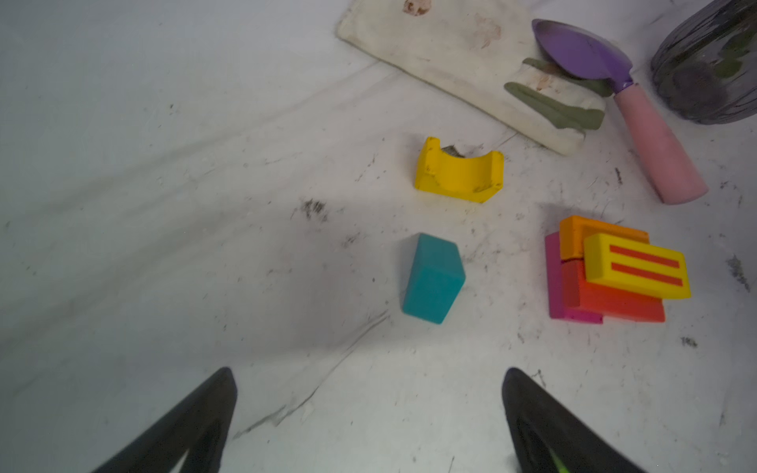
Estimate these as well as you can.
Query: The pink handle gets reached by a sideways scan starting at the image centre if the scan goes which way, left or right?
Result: right
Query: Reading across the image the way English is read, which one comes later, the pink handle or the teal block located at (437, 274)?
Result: the pink handle
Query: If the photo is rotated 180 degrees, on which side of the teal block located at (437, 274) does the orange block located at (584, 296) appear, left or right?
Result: left
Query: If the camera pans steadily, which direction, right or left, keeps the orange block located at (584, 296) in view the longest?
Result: right
